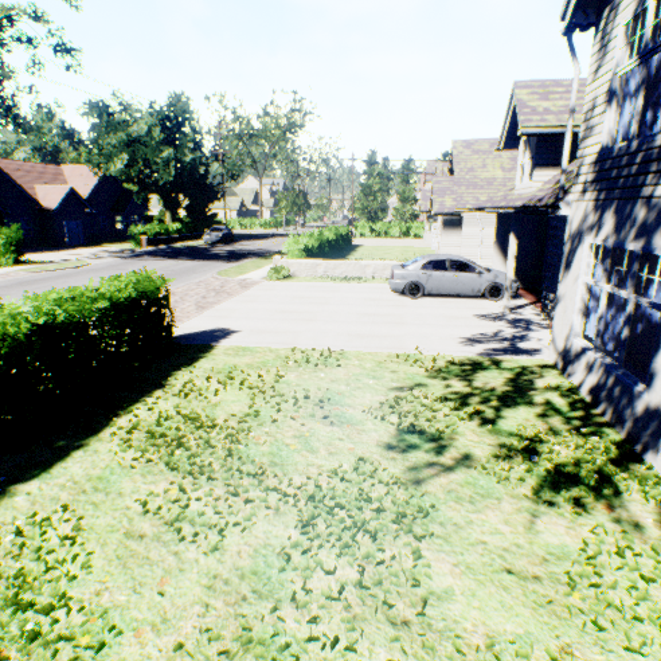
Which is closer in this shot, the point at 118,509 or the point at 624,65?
the point at 118,509

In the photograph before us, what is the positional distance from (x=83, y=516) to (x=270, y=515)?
2.08m

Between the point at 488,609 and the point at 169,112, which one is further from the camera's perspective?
the point at 169,112

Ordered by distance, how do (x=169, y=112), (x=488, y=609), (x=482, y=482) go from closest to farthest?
(x=488, y=609) < (x=482, y=482) < (x=169, y=112)

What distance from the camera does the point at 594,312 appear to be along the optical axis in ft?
26.9

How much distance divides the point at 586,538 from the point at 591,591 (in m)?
0.74

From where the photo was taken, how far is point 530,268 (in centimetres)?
1860

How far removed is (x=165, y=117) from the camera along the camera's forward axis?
4464 cm

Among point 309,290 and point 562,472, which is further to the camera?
point 309,290

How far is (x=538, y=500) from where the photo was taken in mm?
4980

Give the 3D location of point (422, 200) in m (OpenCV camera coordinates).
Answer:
(9.78, -13.67, 45.07)

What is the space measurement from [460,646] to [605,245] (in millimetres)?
6705

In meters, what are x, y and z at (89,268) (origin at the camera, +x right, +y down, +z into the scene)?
(-14.16, -3.69, 25.90)

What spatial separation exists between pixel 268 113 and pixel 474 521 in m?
74.5

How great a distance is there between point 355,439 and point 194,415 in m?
2.74

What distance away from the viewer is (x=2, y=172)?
116 feet

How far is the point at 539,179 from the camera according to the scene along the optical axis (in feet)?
40.3

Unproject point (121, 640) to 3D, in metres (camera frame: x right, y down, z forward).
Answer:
(-1.68, 2.50, 3.52)

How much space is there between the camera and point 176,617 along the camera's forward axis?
3.70m

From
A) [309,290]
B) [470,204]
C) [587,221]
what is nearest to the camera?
[587,221]

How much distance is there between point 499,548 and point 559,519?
944mm

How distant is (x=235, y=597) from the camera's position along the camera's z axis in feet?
12.7

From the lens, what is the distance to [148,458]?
6.03m
